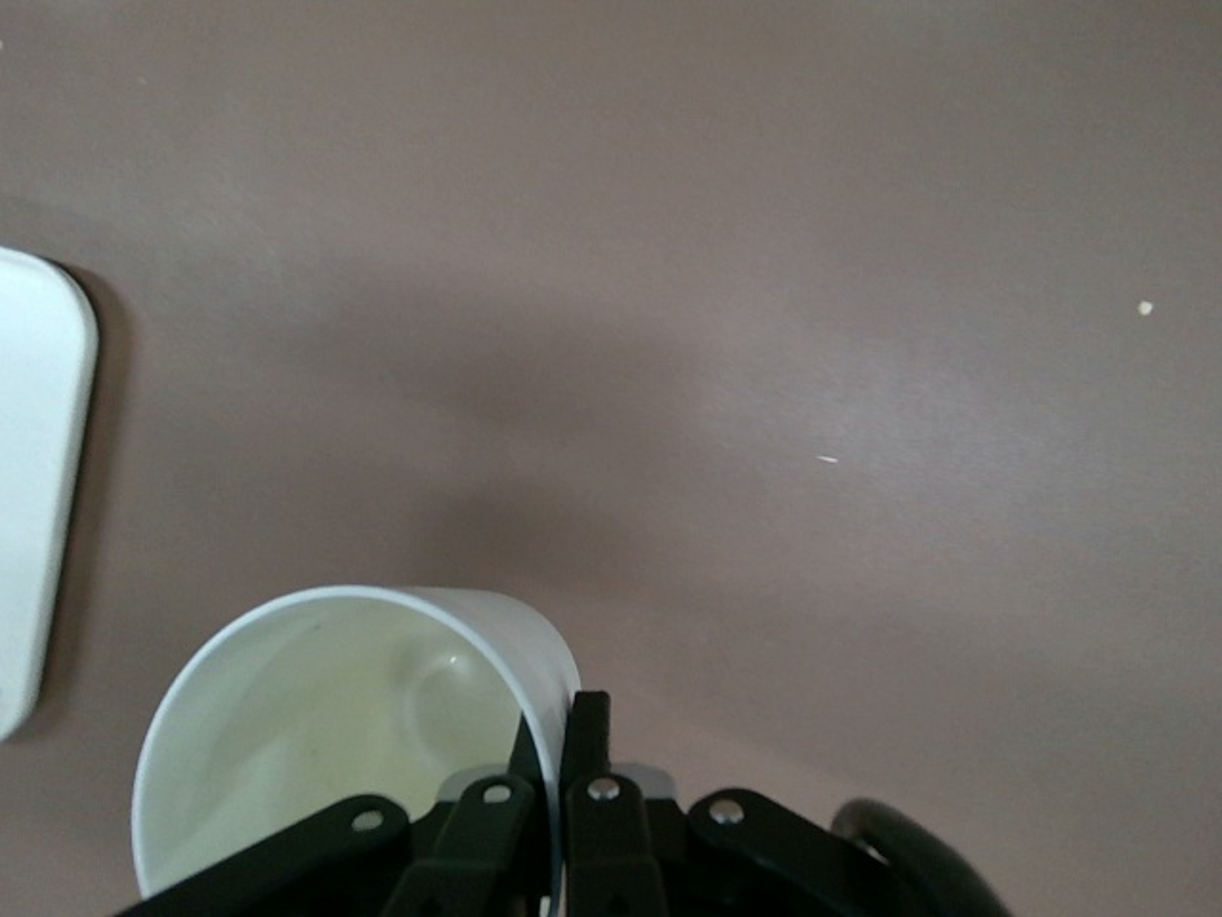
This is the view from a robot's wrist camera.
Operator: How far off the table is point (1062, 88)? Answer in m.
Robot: 0.000m
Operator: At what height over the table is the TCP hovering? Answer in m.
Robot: 0.136m
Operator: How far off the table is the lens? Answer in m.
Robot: 0.292m
